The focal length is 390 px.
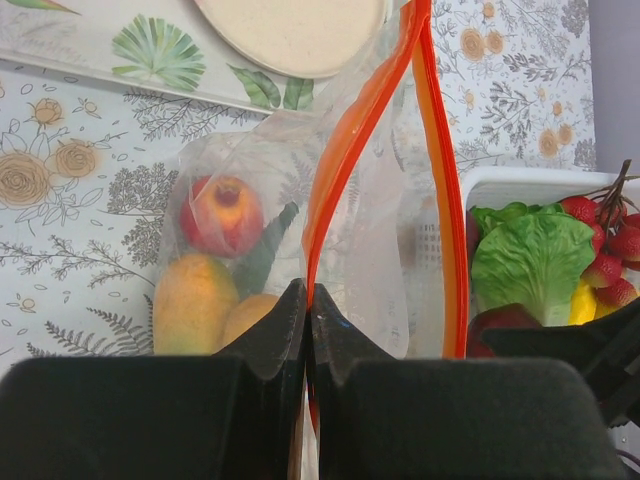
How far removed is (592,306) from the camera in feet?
1.520

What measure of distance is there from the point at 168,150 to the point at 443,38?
343mm

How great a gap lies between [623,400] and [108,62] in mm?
449

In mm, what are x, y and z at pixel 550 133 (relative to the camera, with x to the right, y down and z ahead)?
(334, -154, 544)

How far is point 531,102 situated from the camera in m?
0.525

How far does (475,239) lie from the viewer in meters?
0.409

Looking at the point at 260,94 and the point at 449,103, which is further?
the point at 449,103

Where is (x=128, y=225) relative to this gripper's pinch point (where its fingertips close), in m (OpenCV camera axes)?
(-0.149, -0.033, 0.171)

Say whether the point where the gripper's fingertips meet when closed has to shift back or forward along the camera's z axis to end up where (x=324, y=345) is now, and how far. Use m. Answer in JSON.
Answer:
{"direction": "back", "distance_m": 0.065}

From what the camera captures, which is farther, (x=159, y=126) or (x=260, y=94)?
(x=260, y=94)

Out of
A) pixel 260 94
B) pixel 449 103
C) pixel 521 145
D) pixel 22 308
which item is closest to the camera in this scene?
pixel 22 308

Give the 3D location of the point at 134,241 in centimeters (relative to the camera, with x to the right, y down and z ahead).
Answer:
(-14.7, -0.2, 32.3)

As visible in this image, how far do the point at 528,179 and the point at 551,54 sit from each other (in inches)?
11.49

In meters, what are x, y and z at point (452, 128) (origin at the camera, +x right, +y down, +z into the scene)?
(0.168, -0.137, 0.466)

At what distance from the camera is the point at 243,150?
36.1 cm

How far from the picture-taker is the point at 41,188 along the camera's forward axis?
29.4 centimetres

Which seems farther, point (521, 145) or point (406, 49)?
point (521, 145)

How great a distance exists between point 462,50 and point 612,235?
0.279m

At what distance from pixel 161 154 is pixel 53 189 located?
0.279 ft

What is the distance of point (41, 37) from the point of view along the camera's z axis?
0.287m

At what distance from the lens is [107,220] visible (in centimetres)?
31.4

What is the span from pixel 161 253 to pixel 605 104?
0.679 meters

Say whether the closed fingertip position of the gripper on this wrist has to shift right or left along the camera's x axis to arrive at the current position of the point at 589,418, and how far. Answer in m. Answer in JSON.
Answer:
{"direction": "right", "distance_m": 0.023}

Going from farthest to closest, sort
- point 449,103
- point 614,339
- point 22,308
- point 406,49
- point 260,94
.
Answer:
point 449,103 → point 260,94 → point 22,308 → point 614,339 → point 406,49

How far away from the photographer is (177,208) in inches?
13.03

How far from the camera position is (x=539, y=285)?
15.81 inches

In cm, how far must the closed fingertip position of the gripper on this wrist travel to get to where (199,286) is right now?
16.2
